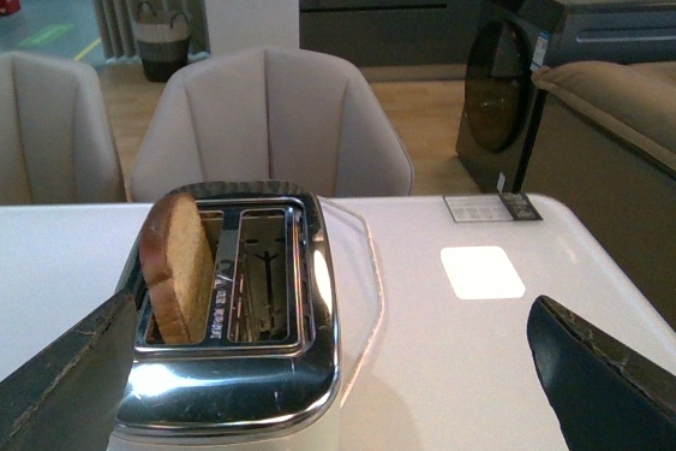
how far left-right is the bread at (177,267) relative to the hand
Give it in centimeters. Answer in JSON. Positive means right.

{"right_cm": -8.3}

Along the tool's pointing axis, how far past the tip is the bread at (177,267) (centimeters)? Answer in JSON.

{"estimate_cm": 17.2}

